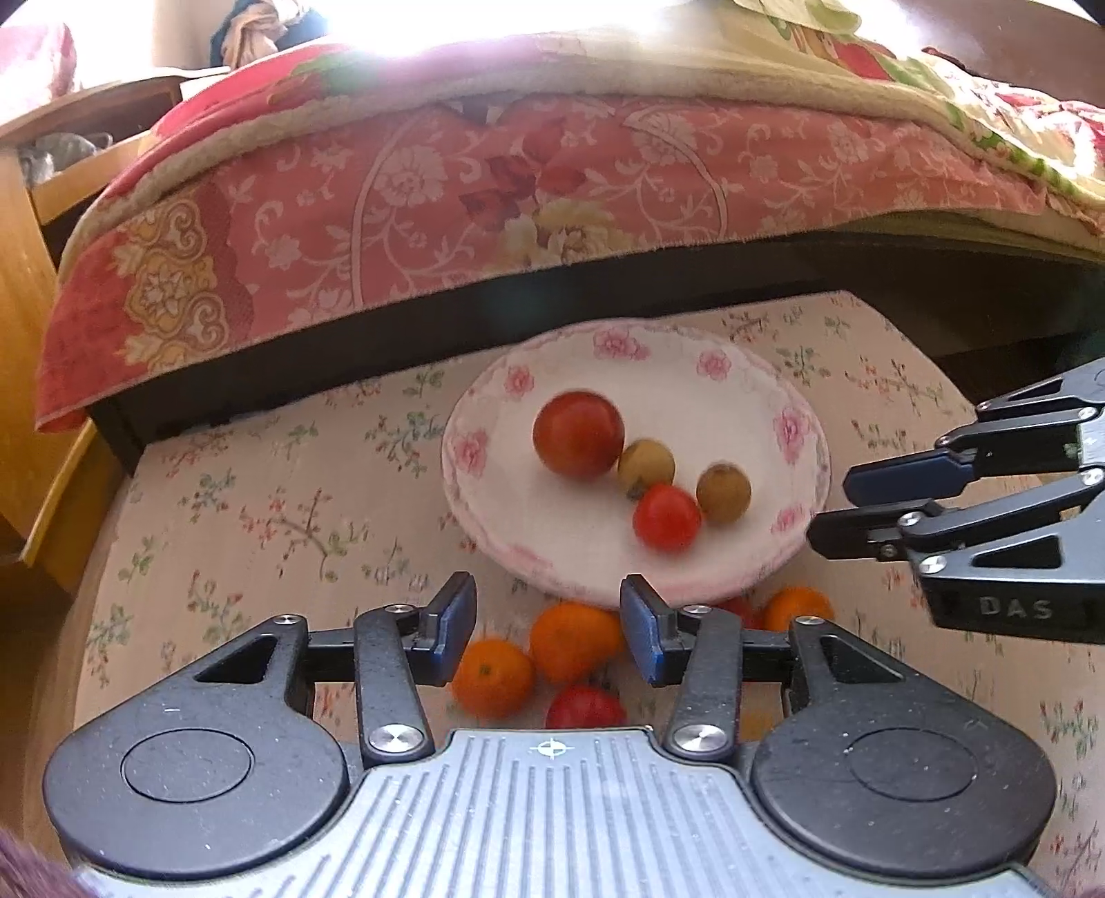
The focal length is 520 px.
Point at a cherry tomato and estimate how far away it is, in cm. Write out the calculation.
Position in the image: (665, 519)
Edges: (637, 504), (697, 534)
Span in the image = √((697 − 637)² + (534 − 504)²) = 67 px
Physical span ≈ 2.9 cm
Distance from the camera = focal length × physical span ÷ span in the image = 520 × 2.9 ÷ 67 = 22.5 cm
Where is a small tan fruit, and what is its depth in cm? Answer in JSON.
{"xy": [723, 490], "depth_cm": 21.9}
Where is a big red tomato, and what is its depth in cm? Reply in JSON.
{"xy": [581, 706], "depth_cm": 16.2}
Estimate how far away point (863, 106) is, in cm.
28.8
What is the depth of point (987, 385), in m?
0.53
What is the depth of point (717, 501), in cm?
22.0
